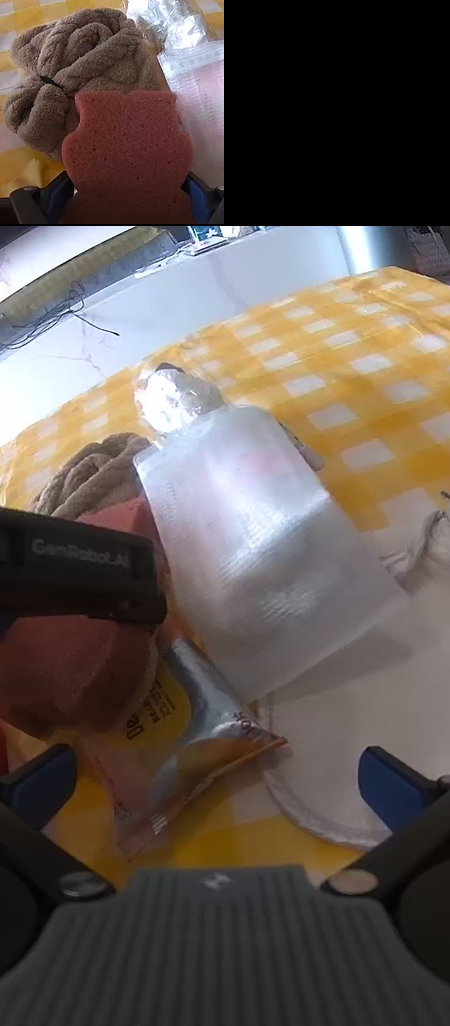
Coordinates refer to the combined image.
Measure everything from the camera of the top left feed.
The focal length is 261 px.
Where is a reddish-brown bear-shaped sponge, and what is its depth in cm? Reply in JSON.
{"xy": [129, 157], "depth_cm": 13.7}
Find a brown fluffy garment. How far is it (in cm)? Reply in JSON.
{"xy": [80, 66], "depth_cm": 17.4}
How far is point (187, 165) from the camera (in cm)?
13.7
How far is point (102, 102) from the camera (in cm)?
15.4
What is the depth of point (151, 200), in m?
0.12
